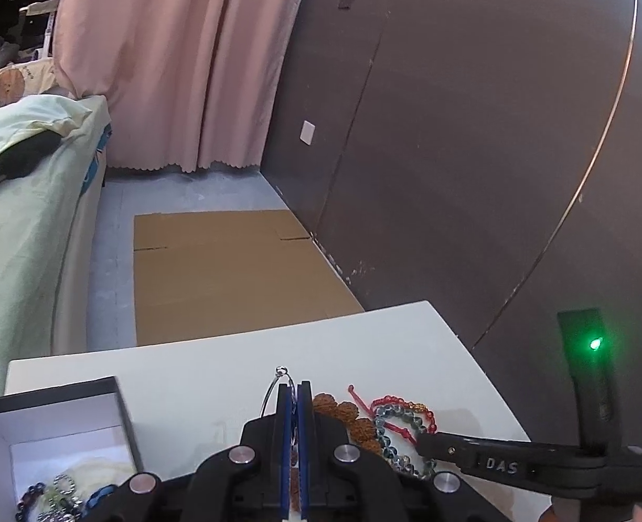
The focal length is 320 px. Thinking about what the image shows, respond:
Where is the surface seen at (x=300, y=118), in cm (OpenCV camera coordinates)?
(-7.8, -63.8, 134.2)

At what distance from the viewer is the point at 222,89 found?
4.283 ft

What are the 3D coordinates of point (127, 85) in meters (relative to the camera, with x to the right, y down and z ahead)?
(-0.835, -0.835, 1.107)

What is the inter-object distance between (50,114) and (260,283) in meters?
0.799

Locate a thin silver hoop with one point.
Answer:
[272,393]

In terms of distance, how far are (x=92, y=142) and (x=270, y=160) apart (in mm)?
981

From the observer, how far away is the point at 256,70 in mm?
1309

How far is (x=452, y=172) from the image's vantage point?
736 mm

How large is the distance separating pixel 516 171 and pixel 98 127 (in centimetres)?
122.2

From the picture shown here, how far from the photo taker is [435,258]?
2.643 ft

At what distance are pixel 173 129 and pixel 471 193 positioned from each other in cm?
130.5

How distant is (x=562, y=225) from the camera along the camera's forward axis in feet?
1.651

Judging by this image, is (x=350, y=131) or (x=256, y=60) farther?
(x=256, y=60)

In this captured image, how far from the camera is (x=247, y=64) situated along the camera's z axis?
1.288 meters

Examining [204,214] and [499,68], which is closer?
[499,68]

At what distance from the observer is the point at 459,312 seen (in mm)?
739

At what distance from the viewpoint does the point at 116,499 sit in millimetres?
46

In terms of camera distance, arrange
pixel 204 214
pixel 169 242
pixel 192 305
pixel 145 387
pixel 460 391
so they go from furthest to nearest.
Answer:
1. pixel 204 214
2. pixel 169 242
3. pixel 192 305
4. pixel 460 391
5. pixel 145 387
